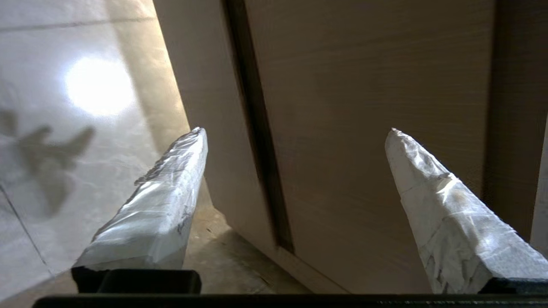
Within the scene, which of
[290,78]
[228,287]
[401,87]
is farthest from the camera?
[228,287]

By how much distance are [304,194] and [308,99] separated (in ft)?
0.492

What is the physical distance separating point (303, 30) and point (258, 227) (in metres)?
0.405

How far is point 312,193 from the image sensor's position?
393 mm

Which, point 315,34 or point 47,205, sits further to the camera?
point 47,205

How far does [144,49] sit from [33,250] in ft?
1.938

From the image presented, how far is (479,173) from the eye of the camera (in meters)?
0.200

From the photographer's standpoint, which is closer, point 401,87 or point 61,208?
point 401,87

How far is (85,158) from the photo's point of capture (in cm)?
72.1

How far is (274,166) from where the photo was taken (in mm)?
456

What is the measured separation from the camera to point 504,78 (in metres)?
0.170

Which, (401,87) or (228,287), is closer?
(401,87)

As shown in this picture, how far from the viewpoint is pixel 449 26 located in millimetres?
183

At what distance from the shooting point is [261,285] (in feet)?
1.818

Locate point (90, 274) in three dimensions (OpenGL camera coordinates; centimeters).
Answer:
(-4.1, -2.7, -6.1)

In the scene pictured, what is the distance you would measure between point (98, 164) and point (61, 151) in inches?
3.44

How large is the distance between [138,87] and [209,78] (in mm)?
395

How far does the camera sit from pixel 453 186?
0.086m

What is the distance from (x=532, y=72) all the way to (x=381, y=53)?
0.101 m

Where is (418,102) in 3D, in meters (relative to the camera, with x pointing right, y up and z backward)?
(0.115, 0.041, -0.219)

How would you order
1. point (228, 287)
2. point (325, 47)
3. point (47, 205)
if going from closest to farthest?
point (325, 47)
point (228, 287)
point (47, 205)

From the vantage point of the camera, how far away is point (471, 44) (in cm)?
17.7

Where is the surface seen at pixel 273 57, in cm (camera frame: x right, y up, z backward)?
(-0.1, 12.4, -35.4)
